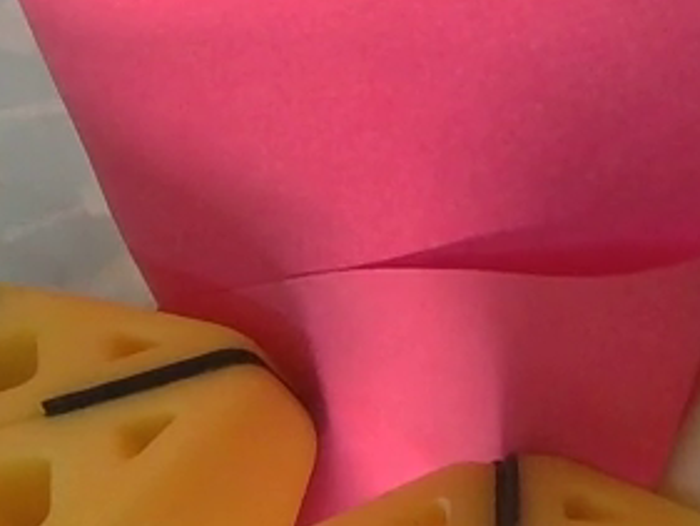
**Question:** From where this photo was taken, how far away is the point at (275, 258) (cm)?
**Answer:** 11.2

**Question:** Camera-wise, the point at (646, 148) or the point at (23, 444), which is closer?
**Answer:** point at (646, 148)

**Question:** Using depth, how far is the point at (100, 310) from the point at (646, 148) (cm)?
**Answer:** 7.2

